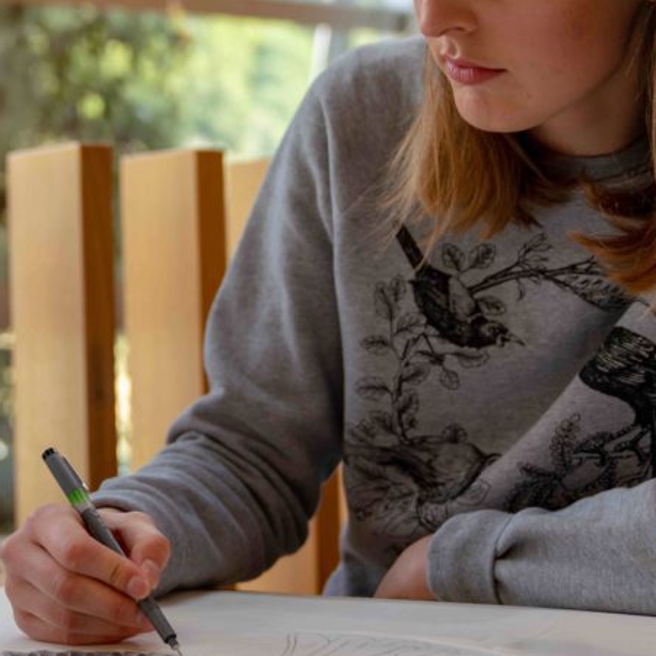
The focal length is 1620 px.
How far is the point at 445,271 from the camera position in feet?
4.76

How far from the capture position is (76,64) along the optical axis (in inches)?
132

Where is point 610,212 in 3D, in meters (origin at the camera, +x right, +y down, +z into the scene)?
(0.24, -0.10, 1.39)

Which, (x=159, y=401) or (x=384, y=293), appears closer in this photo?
(x=384, y=293)

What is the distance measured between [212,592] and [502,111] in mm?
445

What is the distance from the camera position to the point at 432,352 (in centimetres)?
145

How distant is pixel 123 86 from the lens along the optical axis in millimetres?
3455

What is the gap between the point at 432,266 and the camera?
1456 mm

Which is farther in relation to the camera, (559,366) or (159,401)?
(159,401)

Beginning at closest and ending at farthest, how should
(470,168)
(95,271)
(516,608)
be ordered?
(516,608)
(470,168)
(95,271)

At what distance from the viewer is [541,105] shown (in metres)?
1.30

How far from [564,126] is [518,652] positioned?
1.78 feet

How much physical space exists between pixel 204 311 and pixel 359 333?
373 millimetres

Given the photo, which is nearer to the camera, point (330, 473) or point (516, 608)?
point (516, 608)

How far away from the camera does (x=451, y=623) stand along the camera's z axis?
1120 mm

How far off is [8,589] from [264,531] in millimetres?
329

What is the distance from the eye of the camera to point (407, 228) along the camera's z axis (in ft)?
4.80

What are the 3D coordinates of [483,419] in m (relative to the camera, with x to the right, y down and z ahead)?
(0.14, 0.08, 1.44)

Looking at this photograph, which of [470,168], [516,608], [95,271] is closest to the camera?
[516,608]

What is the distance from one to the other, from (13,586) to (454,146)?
21.5 inches

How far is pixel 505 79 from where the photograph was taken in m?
1.29

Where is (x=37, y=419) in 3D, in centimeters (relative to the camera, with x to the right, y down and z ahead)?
(-33, 10, 181)

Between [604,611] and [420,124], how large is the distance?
482 millimetres
